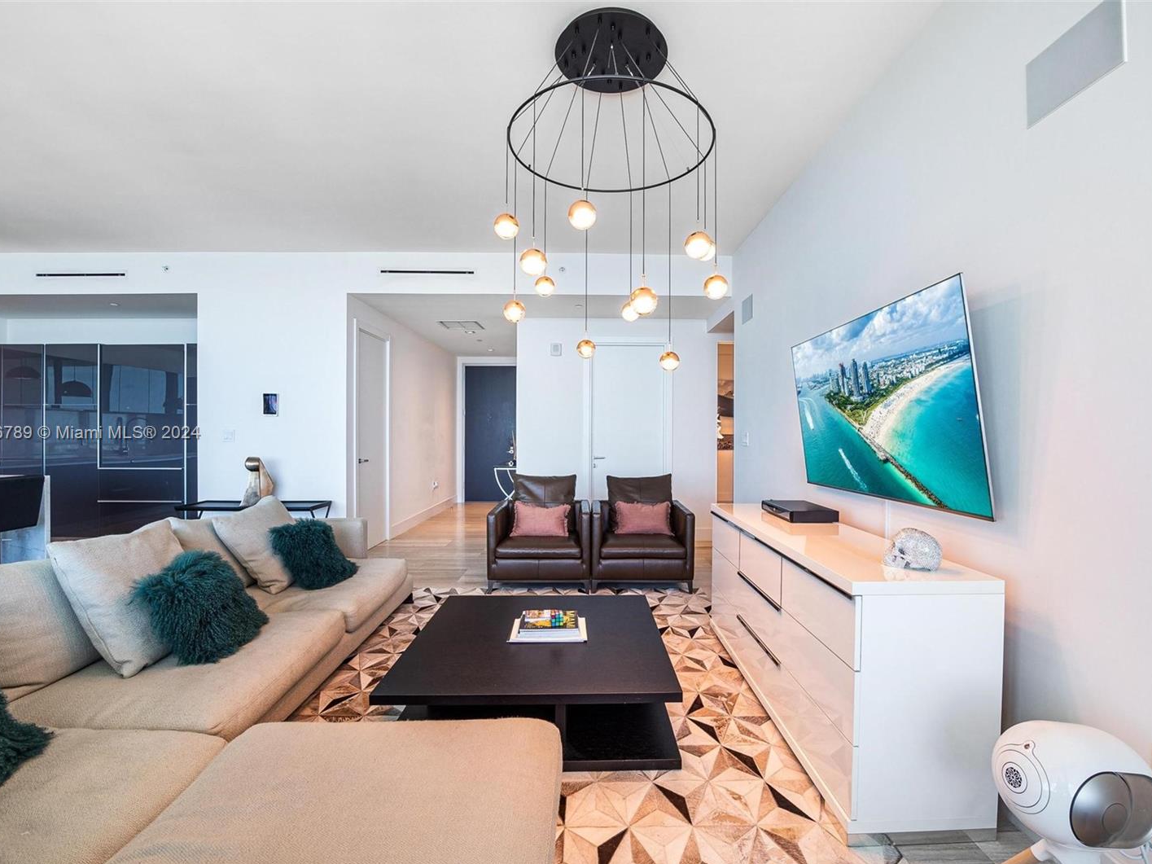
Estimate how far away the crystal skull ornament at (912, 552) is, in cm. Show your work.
Edge pixels: (885, 553), (942, 553)
Actual size ≈ 19.2 cm
Size in the image = 942 − 885 = 57 px
Focal length ≈ 510 px
Depth = focal length × actual size / size in the image = 510 × 19.2 / 57 = 171.8 cm
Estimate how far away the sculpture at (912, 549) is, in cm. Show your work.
Edge pixels: (885, 552), (942, 552)
Actual size ≈ 19.1 cm
Size in the image = 942 − 885 = 57 px
Depth = focal length × actual size / size in the image = 510 × 19.1 / 57 = 170.9 cm
